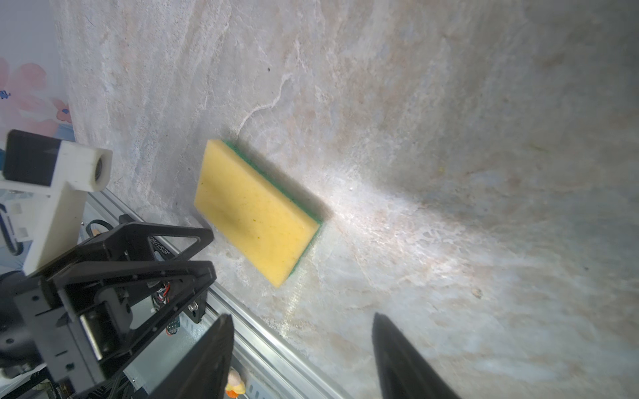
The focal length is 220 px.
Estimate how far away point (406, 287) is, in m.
0.156
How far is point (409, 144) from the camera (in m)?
0.133
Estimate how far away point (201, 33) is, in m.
0.190
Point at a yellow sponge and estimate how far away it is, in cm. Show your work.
Pixel: (260, 220)
Edges: (200, 172), (299, 257)
Span in pixels = √((299 - 200)² + (257 - 172)²) = 130 px
True span ≈ 11.4 cm
Distance from the camera = focal length × true span / span in pixels = 220 × 11.4 / 130 = 19.3 cm
